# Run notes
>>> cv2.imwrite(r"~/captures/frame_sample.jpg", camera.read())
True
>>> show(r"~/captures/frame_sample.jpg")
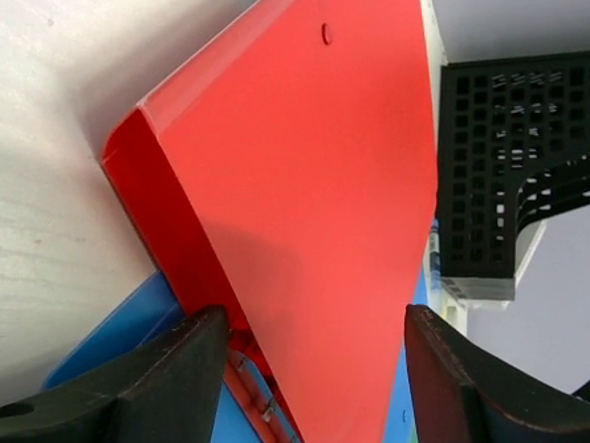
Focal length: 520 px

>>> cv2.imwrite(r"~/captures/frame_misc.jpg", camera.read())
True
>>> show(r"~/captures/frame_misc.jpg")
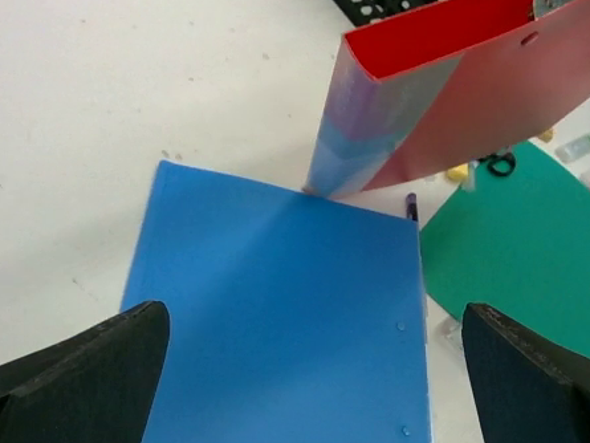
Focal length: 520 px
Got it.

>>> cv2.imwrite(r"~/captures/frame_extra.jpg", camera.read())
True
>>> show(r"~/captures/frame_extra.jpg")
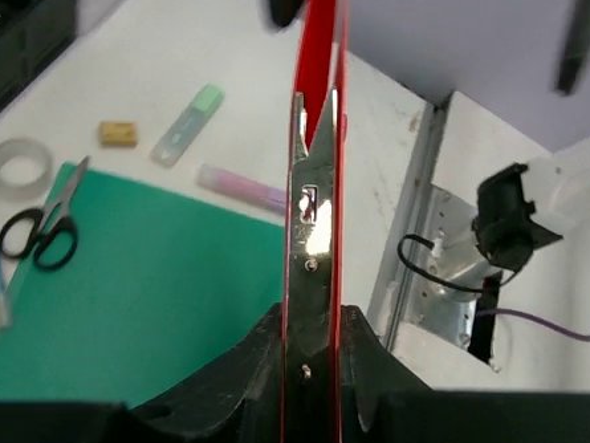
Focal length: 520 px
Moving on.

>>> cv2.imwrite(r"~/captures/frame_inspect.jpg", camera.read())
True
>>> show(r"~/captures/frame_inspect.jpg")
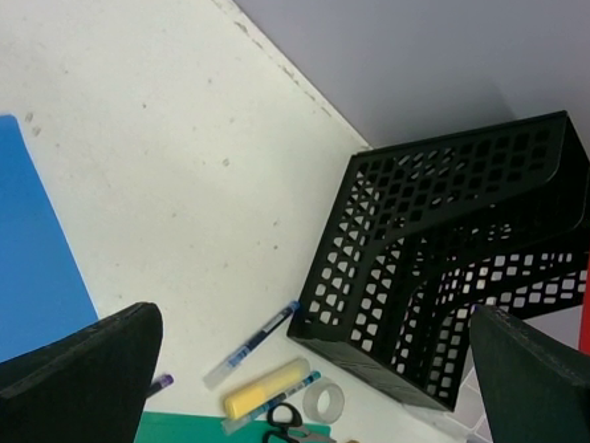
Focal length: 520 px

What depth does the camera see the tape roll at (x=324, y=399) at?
It's roughly 59.6 cm from the lens.
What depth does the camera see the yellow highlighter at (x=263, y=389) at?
Close to 53.2 cm.
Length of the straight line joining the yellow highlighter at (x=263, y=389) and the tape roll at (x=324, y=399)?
approx 9.9 cm
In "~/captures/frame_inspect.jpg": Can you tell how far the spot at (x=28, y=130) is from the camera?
It's about 41.6 cm away.
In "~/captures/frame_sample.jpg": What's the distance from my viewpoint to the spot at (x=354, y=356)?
24.1 cm from the camera.
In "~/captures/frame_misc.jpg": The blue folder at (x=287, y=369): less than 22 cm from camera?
No
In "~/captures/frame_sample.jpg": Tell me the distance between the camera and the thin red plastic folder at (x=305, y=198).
Approximately 18.5 cm.
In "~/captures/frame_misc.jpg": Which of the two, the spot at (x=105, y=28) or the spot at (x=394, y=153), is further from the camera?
I think the spot at (x=105, y=28).
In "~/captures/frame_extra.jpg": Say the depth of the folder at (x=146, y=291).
Looks like 46.4 cm.
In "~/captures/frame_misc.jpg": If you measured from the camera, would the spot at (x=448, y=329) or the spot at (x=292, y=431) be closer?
It's the spot at (x=292, y=431).
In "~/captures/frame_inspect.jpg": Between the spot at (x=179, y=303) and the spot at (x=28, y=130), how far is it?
Just about 19.0 cm.
